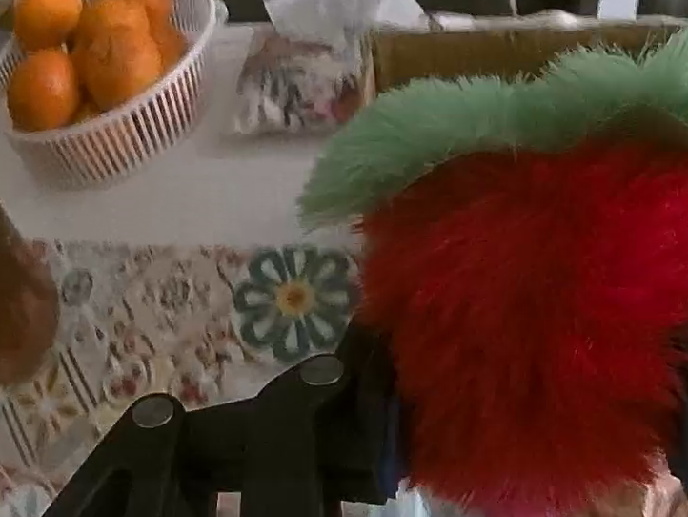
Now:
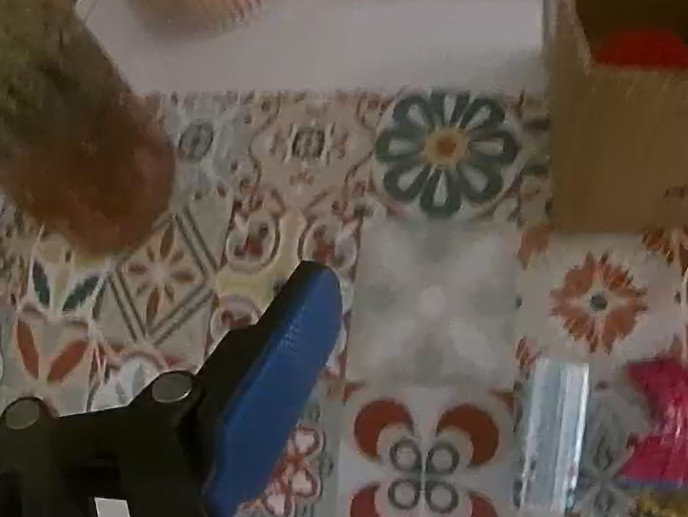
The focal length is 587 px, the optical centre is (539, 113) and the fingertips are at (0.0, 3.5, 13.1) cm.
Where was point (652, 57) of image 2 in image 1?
[457, 205]
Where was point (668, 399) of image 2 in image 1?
out of view
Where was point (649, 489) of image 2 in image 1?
out of view
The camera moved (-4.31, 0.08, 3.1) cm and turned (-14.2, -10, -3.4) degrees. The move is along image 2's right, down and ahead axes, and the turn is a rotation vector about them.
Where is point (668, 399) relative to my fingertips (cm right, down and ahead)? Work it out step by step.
Same point in image 1: out of view, so can't triangulate
Depth by eye ≈ 25.4 cm
Right of the camera ≈ 6.2 cm
Down from the camera ≈ 13.7 cm
Offset = (right, down, depth) - fingertips = (6.2, 13.7, 25.4) - (0.0, 3.5, 13.1) = (6.2, 10.2, 12.3) cm
Between the fingers? no
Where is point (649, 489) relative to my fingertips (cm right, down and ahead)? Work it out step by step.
Same point in image 1: out of view, so can't triangulate
Depth by eye ≈ 24.2 cm
Right of the camera ≈ 5.4 cm
Down from the camera ≈ 18.5 cm
Offset = (right, down, depth) - fingertips = (5.4, 18.5, 24.2) - (0.0, 3.5, 13.1) = (5.4, 15.0, 11.1) cm
Between the fingers? no
